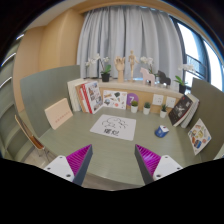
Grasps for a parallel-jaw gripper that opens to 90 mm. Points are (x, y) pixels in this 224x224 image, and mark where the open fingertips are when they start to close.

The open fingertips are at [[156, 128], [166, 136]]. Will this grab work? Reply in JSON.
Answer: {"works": true}

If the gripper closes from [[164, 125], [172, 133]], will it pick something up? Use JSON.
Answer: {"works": false, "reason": "misses"}

